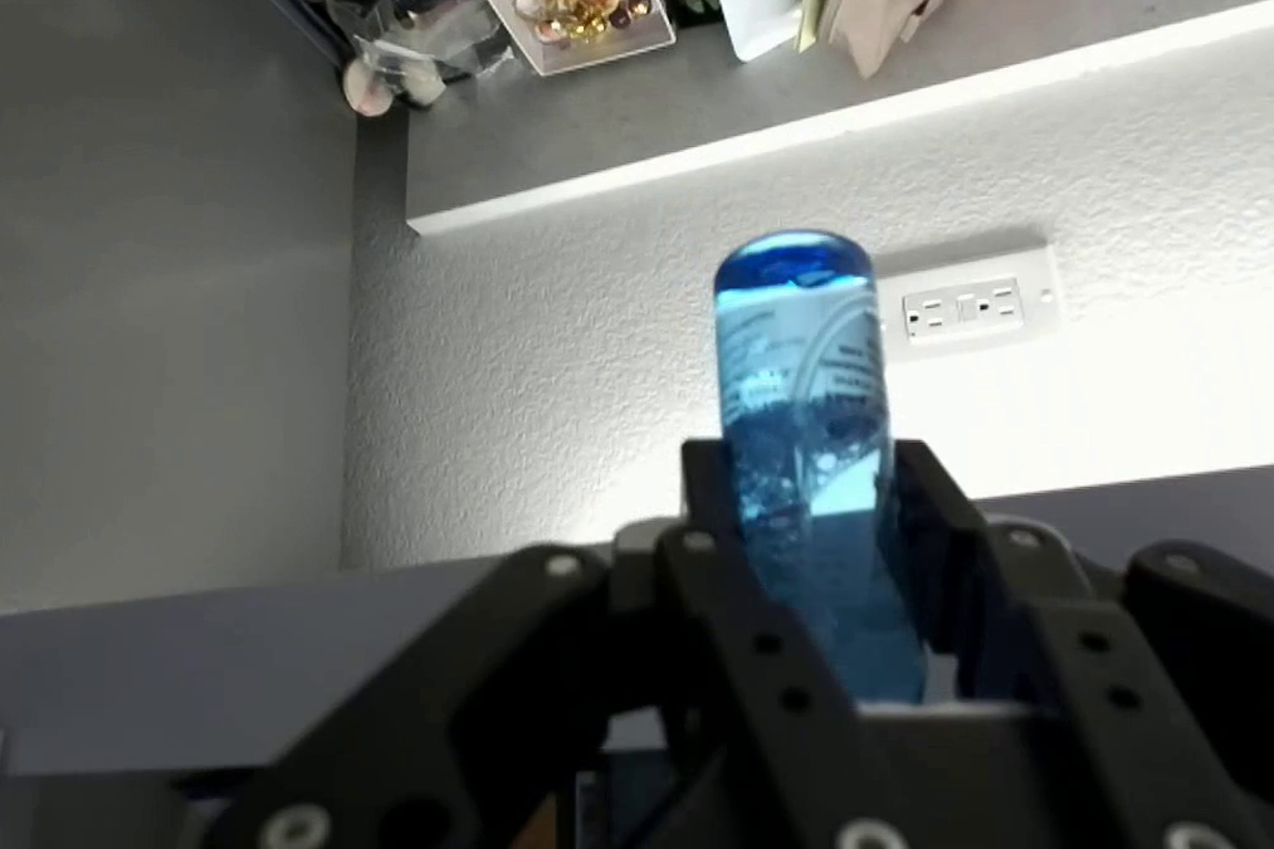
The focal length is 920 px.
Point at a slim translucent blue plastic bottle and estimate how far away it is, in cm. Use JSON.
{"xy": [803, 359], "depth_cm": 15.3}
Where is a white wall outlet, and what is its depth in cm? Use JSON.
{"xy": [963, 313], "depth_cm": 56.5}
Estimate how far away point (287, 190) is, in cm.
64.1
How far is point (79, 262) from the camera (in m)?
0.46
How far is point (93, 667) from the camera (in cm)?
32.5
